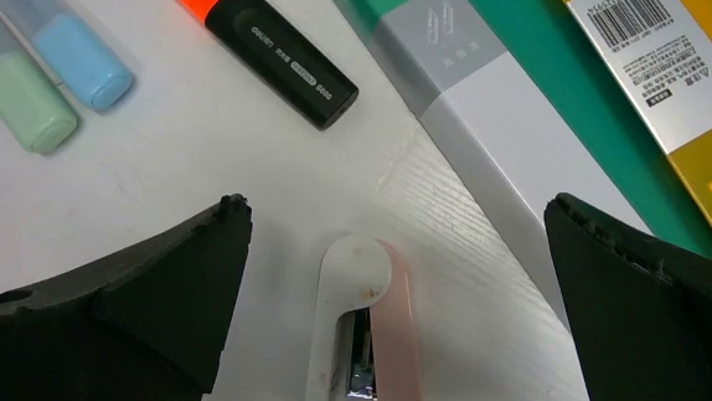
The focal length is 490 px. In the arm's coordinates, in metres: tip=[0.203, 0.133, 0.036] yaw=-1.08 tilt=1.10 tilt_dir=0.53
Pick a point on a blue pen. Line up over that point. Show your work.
Blue pen: at (34, 1)
Going straight down, the gripper lands at: (407, 219)
Offset right in the image: about -0.170 m
Offset up in the image: about 0.099 m
Image right, in the arm's axes = (cos(yaw), sin(yaw)) = (cos(-1.08), sin(-1.08)) = (0.471, -0.882)
Image up, in the arm's axes = (-sin(yaw), cos(yaw)) = (0.882, 0.471)
Move = offset right * image right + offset up * image up = -0.170 * (0.471, -0.882) + 0.099 * (0.882, 0.471) = (0.007, 0.197) m
Target = tip + move = (0.203, 0.133) + (0.007, 0.197) = (0.210, 0.330) m
Length of the move = sqrt(0.007^2 + 0.197^2) = 0.197 m
Lined up before moving (within 0.02 m)? 0.197 >= 0.02, so no
